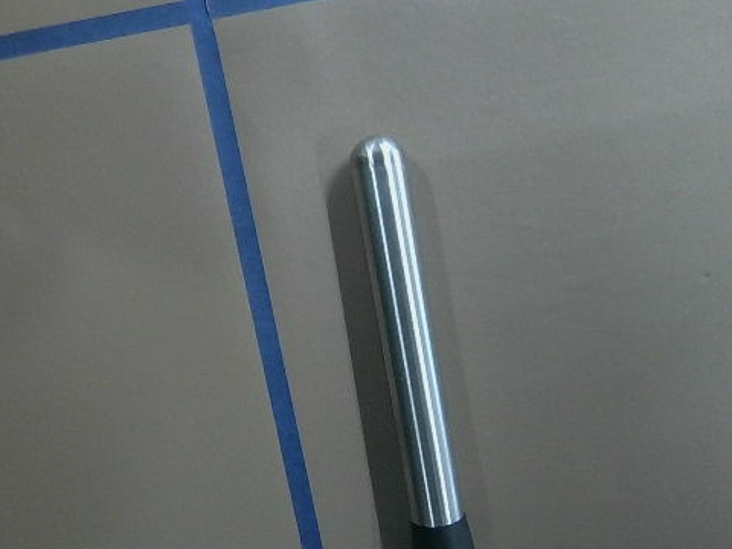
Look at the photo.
- Depth to point x=471, y=520, please. No need to be exact. Tell me briefly.
- The distance from the camera to point x=471, y=520 is 0.34 m.
- the depth at point x=597, y=81? No need to be exact. Tell me briefly.
- The distance between the lens and point x=597, y=81 is 0.33 m.
- Tell me the distance between the camera and the steel muddler seen at x=415, y=383. No need to be exact. Use a full sentence.
- Seen from the camera, the steel muddler seen at x=415, y=383 lies at a depth of 0.31 m.
